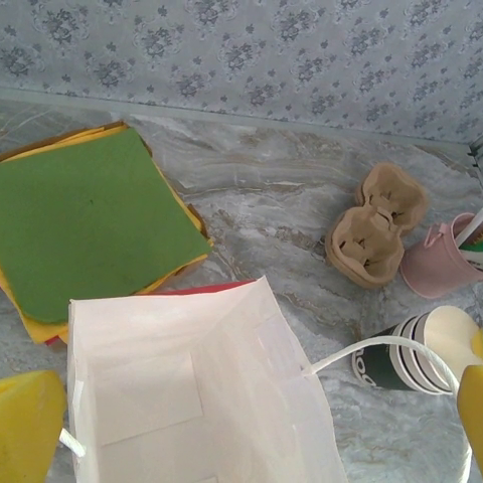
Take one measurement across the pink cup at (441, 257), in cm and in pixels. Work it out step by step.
Physical size ≈ 9.8 cm
Endpoints: (430, 228), (454, 290)
Apparent size = √((454 − 430)² + (290 − 228)²) = 66 px
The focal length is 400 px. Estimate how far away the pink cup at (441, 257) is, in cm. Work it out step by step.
Depth = focal length × physical size ÷ apparent size = 400 × 9.8 ÷ 66 = 59.4 cm
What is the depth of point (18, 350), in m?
0.409
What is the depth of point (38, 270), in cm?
39.3
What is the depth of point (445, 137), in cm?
83.8
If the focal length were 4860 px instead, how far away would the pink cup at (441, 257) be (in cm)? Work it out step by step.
Depth = focal length × physical size ÷ apparent size = 4860 × 9.8 ÷ 66 = 721.6 cm
